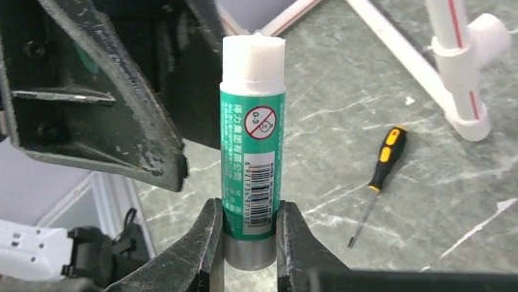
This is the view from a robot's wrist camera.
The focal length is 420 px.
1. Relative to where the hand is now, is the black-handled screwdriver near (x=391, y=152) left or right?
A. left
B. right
B.
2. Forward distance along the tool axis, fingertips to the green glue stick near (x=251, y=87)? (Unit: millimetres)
8 millimetres
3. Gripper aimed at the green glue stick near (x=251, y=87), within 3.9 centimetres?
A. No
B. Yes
A.
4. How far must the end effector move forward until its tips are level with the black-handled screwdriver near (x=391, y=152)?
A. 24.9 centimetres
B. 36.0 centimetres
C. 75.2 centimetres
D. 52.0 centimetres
A.
